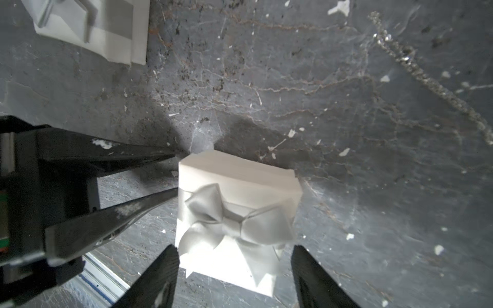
Input: how far ahead along the gripper direction is the pale bow at pixel [231, 215]
Output: Something like 14 mm.
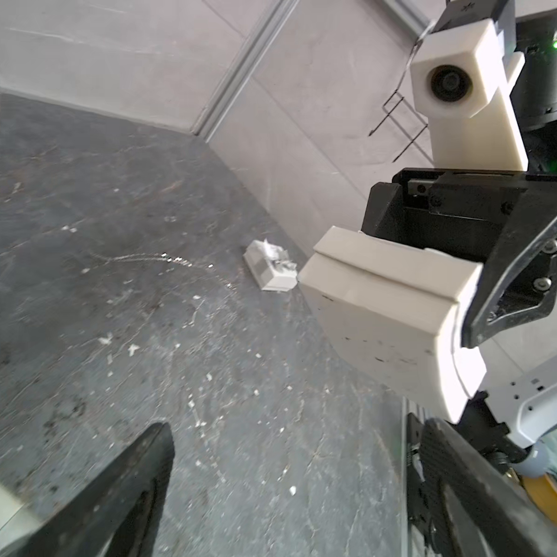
Input: how far ahead along the gripper direction is the box at pixel [383, 309]
Output: Something like 38 mm.
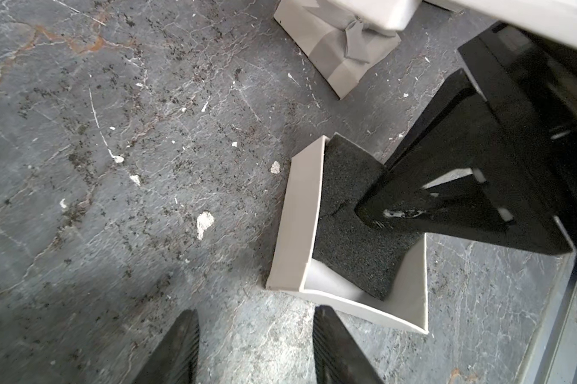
Input: how far ahead along the gripper direction is the lid at pixel [336, 41]
Output: Something like 144 mm.
